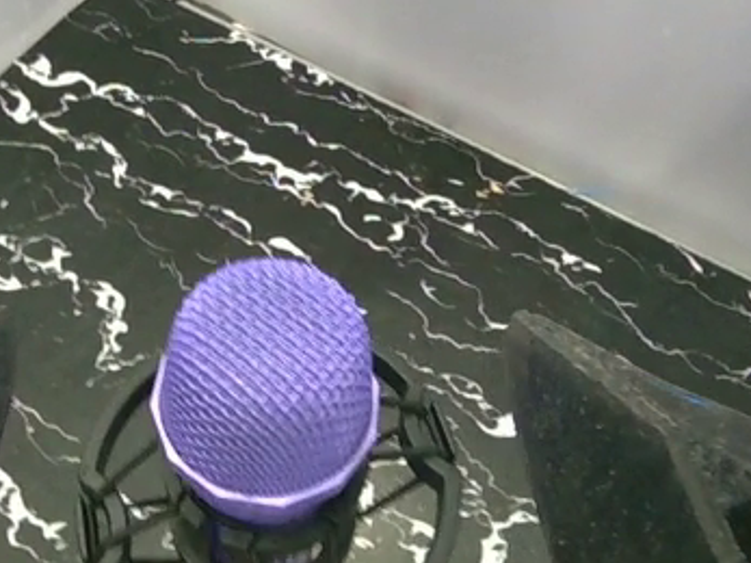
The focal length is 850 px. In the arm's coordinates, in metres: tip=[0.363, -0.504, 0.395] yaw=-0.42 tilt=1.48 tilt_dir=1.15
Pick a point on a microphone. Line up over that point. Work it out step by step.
Microphone: at (265, 395)
Going straight down, the gripper lands at: (260, 369)
Error right in the image ≈ 0.001 m
Error up in the image ≈ -0.004 m
Image right, in the arm's axes = (cos(yaw), sin(yaw)) = (cos(-0.42), sin(-0.42)) = (0.913, -0.408)
Image up, in the arm's axes = (-sin(yaw), cos(yaw)) = (0.408, 0.913)
Move = error right * image right + error up * image up = 0.001 * (0.913, -0.408) + (-0.004) * (0.408, 0.913) = (-0.001, -0.004) m
New position = tip + move = (0.363, -0.504) + (-0.001, -0.004) = (0.362, -0.508) m
Length of the move = sqrt((-0.001)^2 + (-0.004)^2) = 0.004 m
Lined up to begin with (within 0.02 m)? 0.004 < 0.02, so yes
